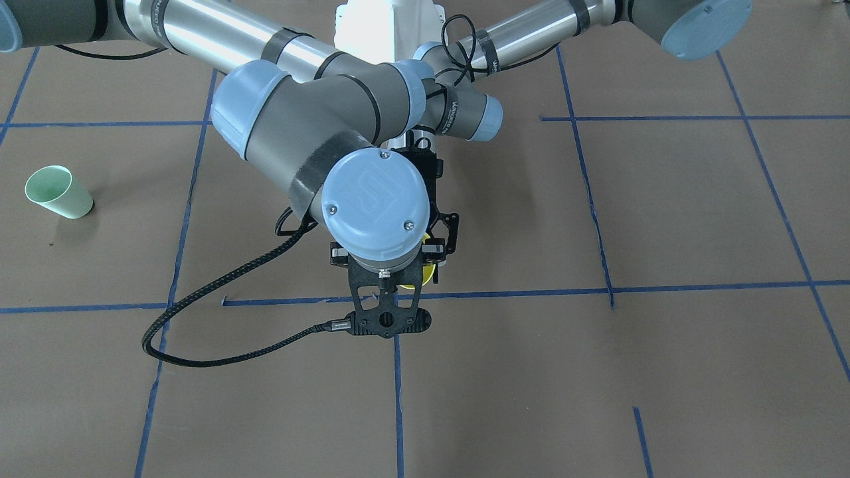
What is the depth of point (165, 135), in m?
0.96
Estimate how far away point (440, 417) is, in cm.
75.4
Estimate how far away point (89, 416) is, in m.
0.73
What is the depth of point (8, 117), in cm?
95.9
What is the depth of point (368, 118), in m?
0.41
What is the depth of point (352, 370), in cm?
78.0
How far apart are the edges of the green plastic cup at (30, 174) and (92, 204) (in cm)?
10.5
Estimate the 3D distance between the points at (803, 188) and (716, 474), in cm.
63.5
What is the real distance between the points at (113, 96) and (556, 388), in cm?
107.9
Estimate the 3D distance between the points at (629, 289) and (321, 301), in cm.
57.2
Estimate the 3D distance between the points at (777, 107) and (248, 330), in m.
1.25
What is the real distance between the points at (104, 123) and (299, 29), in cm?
47.0
